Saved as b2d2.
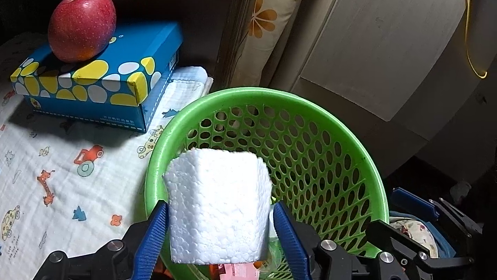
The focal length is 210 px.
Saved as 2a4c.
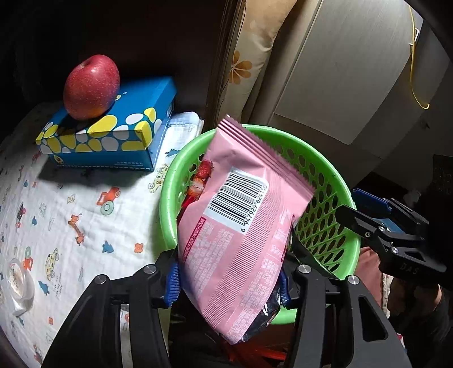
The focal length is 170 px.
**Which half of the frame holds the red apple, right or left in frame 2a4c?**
left

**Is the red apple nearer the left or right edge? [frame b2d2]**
left

